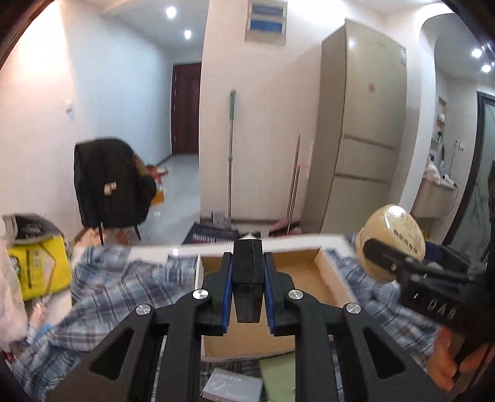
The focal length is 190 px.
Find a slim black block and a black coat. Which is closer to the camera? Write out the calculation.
Slim black block: pixel (247, 278), depth: about 9.2 cm
Black coat: pixel (108, 182), depth: about 103.4 cm
Comparison: 9.2 < 103.4
Closer: slim black block
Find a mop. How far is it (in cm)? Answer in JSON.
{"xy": [230, 154], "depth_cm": 147.0}
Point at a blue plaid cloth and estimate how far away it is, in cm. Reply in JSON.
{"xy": [123, 284], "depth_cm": 27.1}
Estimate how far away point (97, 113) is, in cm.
139.7
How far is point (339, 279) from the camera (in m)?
0.288
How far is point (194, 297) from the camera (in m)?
0.072
